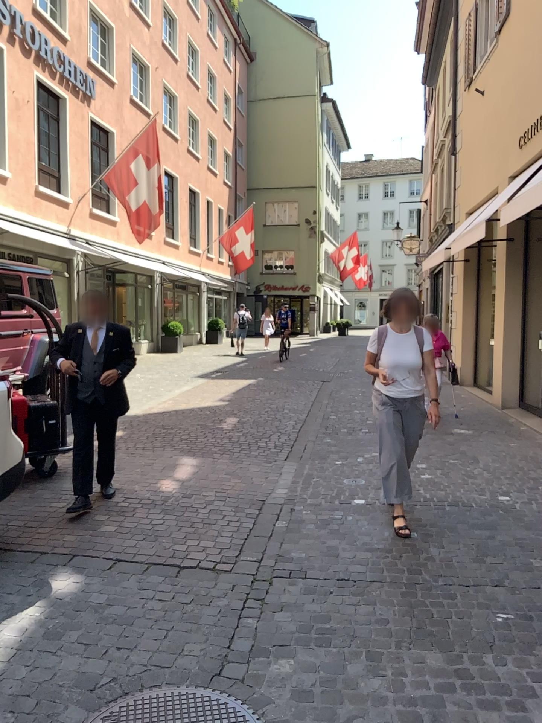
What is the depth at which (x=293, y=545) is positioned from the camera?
3996 millimetres

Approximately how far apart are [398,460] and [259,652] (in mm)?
2070

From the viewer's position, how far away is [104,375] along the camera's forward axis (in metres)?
4.62

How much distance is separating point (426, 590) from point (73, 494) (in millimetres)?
2692

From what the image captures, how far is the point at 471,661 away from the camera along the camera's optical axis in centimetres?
266

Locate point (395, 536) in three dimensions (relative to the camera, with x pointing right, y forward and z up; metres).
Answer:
(0.84, 4.11, -1.21)

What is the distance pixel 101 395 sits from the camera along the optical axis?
4.65 meters

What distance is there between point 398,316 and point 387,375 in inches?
17.2

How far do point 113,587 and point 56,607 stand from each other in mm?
322

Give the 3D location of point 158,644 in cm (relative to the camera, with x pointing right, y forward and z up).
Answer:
(-53, 280, -132)

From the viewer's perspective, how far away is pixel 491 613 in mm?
3066

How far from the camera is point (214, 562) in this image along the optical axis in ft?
12.2

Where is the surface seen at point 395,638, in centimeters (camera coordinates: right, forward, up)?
(58, 285, -132)

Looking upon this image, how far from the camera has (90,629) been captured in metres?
2.90

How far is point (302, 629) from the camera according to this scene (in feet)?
9.68

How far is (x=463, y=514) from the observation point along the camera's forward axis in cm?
450
